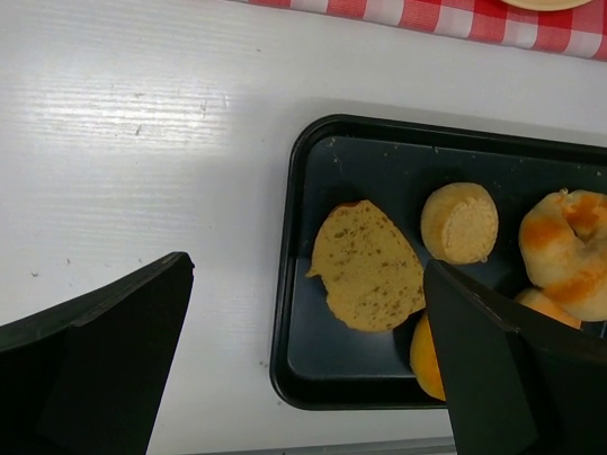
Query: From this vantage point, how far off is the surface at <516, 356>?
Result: It's 8.1 cm away.
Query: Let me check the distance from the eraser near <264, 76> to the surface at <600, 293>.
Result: There isn't an eraser in this view.
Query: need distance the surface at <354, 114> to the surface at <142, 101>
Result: Best guess: 15.7 cm.
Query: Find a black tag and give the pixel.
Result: I don't see any black tag in this image.
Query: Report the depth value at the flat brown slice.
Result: Around 34.6 cm.
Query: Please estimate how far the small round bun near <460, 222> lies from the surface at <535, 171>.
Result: My estimate is 10.1 cm.
